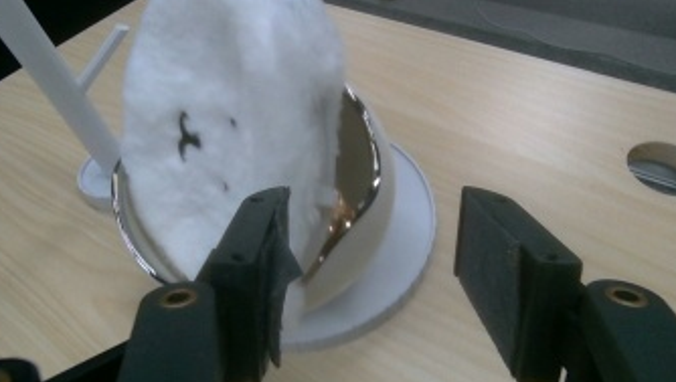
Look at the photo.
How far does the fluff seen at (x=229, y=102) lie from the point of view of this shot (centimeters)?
Its depth is about 17.4cm.

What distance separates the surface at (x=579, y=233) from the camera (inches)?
About 10.7in.

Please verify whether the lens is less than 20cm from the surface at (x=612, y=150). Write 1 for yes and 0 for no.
0

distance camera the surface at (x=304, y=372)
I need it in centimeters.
Looks like 23.1cm.

